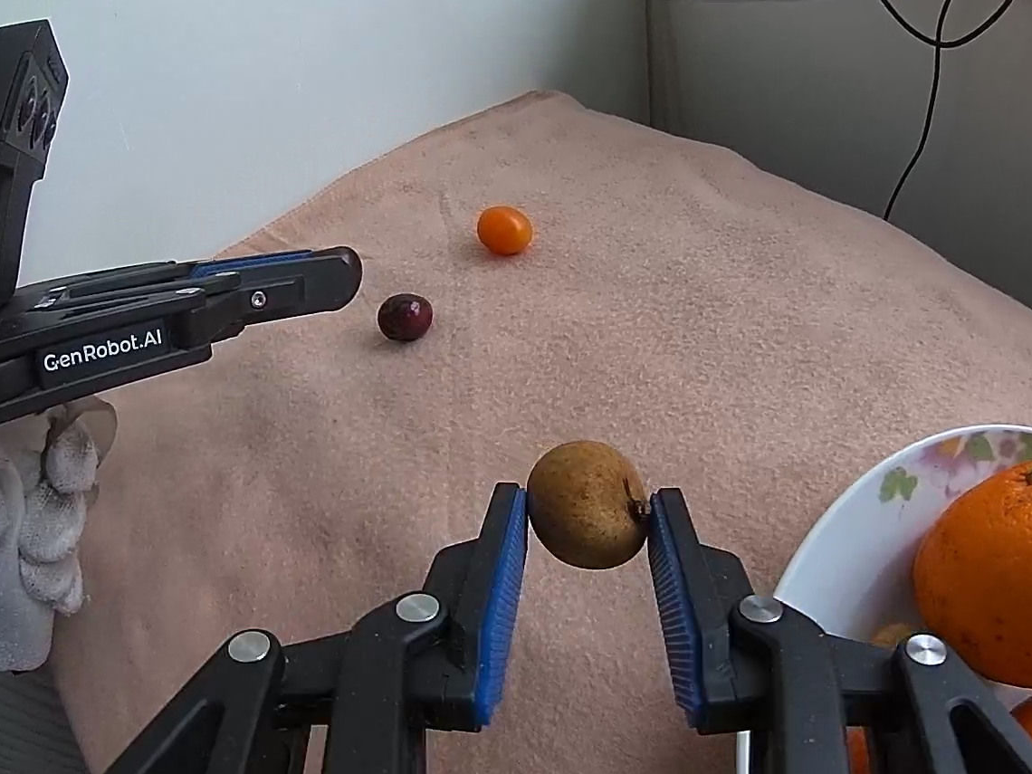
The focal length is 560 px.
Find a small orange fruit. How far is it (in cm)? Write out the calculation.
Location: (504, 229)
Opposite edges: (477, 230), (532, 230)
Apparent size = 532 - 477 = 55 px
Real size ≈ 2.8 cm
Depth = focal length · real size / apparent size = 560 · 2.8 / 55 = 28.5 cm
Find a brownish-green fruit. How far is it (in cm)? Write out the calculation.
Location: (585, 491)
Opposite edges: (587, 441), (587, 568)
Apparent size = 568 - 441 = 127 px
Real size ≈ 2.8 cm
Depth = focal length · real size / apparent size = 560 · 2.8 / 127 = 12.3 cm
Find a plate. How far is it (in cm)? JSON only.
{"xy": [846, 576], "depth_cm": 13.6}
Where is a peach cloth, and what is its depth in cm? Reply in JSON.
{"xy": [701, 315], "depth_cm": 23.5}
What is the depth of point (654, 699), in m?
0.138
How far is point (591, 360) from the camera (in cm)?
22.6
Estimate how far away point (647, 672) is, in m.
0.144
